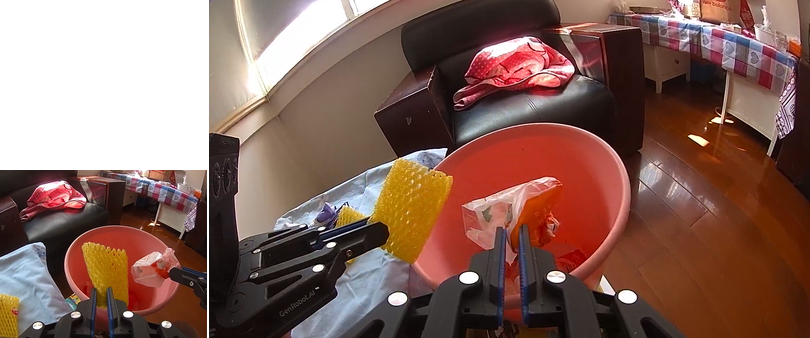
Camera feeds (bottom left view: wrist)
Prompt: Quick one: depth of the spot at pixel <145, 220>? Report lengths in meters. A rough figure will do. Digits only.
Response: 1.52

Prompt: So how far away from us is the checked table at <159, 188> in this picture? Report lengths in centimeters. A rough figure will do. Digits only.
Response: 109

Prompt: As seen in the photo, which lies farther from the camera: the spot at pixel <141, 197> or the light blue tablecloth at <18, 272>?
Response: spot at pixel <141, 197>

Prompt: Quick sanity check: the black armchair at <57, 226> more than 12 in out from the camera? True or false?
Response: true

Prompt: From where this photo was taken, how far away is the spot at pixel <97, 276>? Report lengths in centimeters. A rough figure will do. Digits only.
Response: 13

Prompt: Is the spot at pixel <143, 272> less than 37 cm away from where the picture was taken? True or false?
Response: true

